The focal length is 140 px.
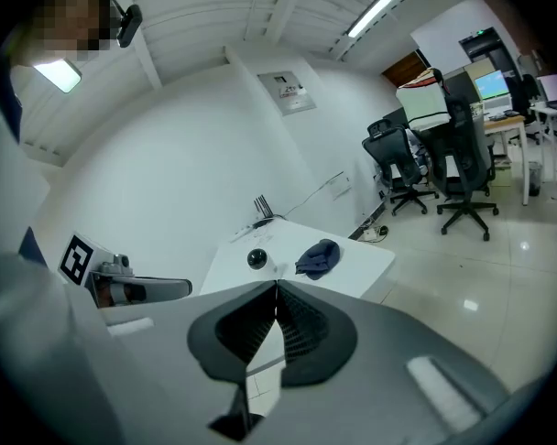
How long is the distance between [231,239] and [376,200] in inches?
70.05

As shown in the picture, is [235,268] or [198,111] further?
[198,111]

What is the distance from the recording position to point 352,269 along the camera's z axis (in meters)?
0.283

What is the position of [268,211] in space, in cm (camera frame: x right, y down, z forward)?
(-7.9, -9.3, 112.4)

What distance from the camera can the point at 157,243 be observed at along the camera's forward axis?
3.467ft

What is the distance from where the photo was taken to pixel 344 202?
1388 millimetres

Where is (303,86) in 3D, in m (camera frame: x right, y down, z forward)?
(0.280, -1.506, 1.128)

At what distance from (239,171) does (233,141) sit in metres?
0.309

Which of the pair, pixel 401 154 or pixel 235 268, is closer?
pixel 235 268

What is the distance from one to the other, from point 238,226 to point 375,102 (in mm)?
3086

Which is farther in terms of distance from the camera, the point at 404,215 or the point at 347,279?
the point at 404,215

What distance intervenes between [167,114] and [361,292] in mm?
1894

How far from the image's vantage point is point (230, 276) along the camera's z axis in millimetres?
573

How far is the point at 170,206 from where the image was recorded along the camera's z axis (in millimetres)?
1071

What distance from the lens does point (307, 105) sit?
116.2 cm

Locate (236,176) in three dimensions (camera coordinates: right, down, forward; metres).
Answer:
(-0.392, -0.431, 1.227)

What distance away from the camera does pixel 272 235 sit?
78.7cm

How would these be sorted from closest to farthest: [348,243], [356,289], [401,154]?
[356,289]
[348,243]
[401,154]

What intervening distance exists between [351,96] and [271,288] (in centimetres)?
253.6

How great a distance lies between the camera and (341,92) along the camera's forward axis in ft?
4.422

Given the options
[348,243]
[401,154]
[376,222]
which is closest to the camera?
[348,243]

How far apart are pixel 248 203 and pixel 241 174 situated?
287mm

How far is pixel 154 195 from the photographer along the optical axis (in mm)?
1006
